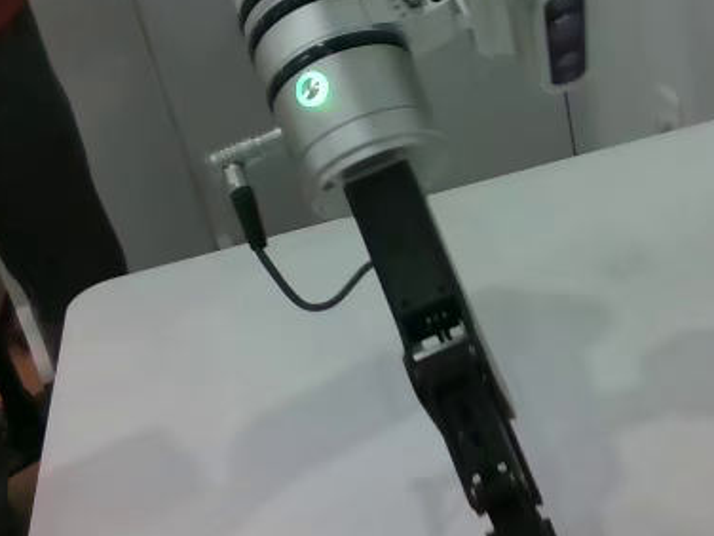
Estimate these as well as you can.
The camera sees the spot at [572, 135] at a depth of 186.1 centimetres.
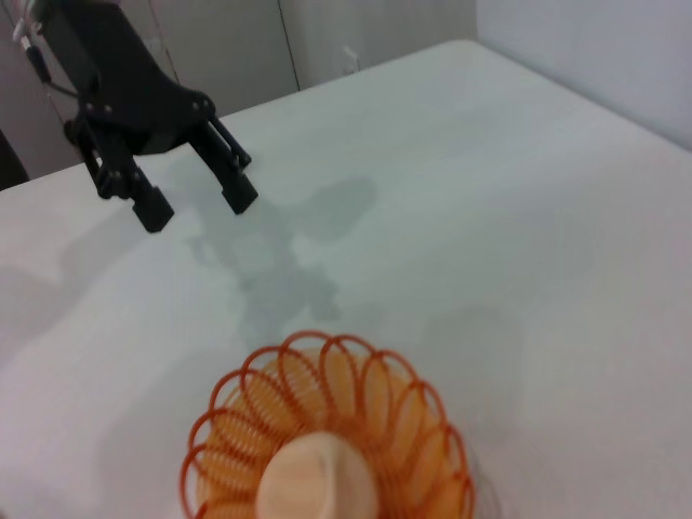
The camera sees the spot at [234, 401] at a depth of 38.1 centimetres.
